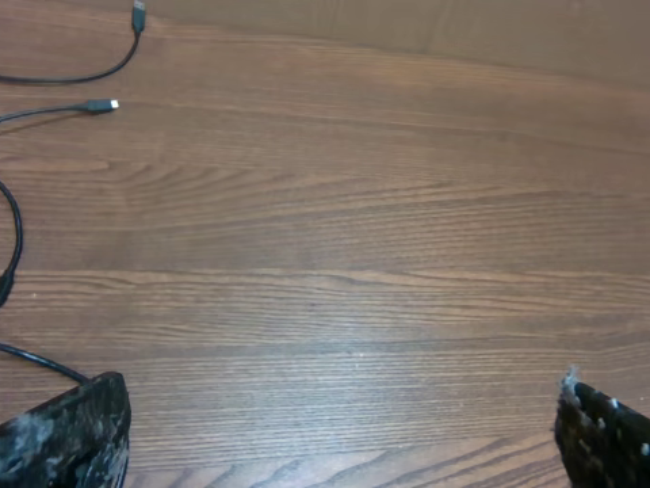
Q: Quick one: depth of pixel x=309, y=464? Answer in a sentence.
A: Pixel x=309, y=464 sits 13.1 inches from the camera.
Q: From where the camera stands, is pixel x=39, y=60 or pixel x=23, y=365 closer? Answer in a sentence.
A: Of pixel x=23, y=365 and pixel x=39, y=60, the one nearer the lens is pixel x=23, y=365.
Q: Tell me the distance between the camera and pixel x=440, y=321. Answer in a sentence.
A: From the viewpoint of this photo, pixel x=440, y=321 is 16.5 inches away.
Q: what is distance of pixel x=570, y=433 to the camera
Answer in a sentence.
A: Along the camera's viewing axis, pixel x=570, y=433 is 3.4 inches out.
Q: Which has the lower depth value, pixel x=634, y=138 or pixel x=587, y=244? Answer in a sentence.
A: Weighing pixel x=634, y=138 against pixel x=587, y=244 for camera distance, the nearer is pixel x=587, y=244.
